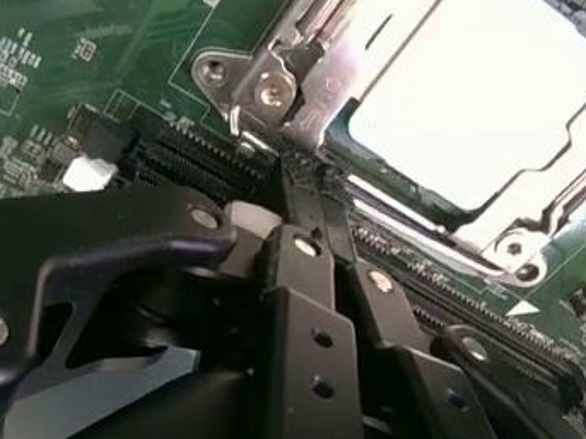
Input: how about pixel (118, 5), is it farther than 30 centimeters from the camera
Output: Nope
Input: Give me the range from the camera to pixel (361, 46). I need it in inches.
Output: 5.4
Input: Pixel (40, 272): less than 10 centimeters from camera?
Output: Yep
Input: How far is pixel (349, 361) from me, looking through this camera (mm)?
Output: 91
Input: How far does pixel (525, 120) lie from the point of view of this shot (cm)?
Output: 14.6
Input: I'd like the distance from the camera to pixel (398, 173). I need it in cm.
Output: 15.5
